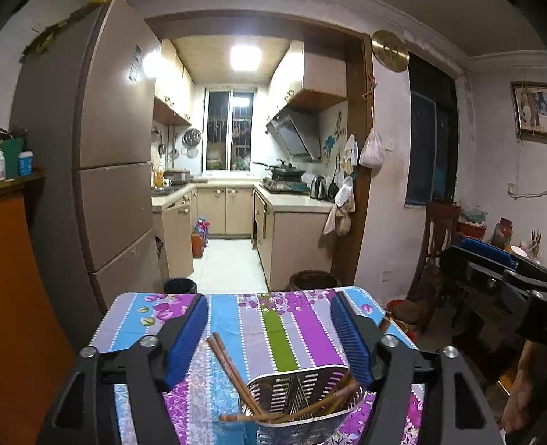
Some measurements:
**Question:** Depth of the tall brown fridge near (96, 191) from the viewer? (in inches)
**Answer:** Around 23.7 in.

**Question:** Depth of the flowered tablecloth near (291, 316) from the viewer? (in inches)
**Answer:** Around 21.7 in.

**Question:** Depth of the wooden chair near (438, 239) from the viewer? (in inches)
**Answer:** Around 62.5 in.

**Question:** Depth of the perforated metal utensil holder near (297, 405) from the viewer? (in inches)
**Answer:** Around 10.2 in.

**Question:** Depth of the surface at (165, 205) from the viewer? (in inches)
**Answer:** Around 63.3 in.

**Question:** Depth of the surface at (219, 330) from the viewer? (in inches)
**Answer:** Around 18.8 in.

